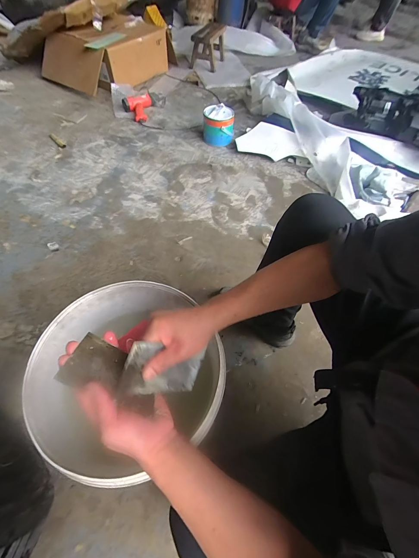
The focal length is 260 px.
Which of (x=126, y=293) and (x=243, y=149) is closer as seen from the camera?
(x=126, y=293)

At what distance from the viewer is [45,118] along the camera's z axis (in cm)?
149.4

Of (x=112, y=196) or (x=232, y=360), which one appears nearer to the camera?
(x=232, y=360)

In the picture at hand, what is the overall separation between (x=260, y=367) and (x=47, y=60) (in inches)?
88.38

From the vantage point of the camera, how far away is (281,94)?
150.9 cm

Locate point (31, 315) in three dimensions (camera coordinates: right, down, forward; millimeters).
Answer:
(-583, 121, 851)

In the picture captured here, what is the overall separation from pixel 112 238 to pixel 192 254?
32.8 centimetres

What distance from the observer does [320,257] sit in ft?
1.218

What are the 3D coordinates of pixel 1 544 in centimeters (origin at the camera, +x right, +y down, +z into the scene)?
(-23.7, 30.2, 29.5)

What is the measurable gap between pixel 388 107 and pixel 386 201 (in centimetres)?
64.1

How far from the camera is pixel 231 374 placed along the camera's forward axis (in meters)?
0.765

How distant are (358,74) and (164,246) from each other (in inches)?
86.75

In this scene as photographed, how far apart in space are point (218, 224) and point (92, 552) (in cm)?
104.5

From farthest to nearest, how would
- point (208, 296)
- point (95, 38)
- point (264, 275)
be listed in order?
1. point (95, 38)
2. point (208, 296)
3. point (264, 275)

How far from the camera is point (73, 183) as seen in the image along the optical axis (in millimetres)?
1202

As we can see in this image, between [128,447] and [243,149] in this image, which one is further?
[243,149]

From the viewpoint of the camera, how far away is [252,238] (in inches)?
43.19

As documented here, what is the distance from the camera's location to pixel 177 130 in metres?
1.499

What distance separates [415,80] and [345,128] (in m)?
1.184

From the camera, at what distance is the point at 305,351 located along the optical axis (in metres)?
0.825

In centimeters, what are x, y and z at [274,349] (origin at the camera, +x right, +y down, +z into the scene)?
(20.7, 22.4, 82.4)

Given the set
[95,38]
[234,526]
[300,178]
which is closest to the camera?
[234,526]

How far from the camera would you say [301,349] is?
2.706 ft
